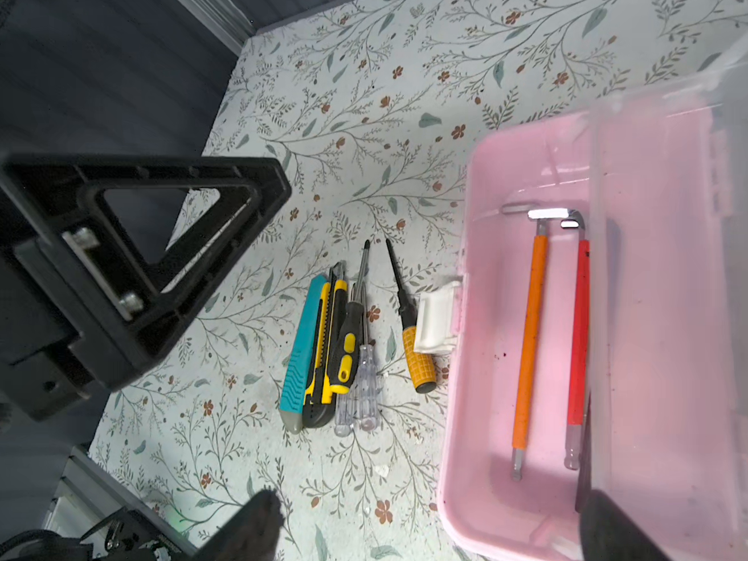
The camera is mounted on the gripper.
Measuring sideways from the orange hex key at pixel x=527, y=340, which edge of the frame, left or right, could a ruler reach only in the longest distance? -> left
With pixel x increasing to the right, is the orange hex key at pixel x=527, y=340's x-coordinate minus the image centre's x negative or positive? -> positive
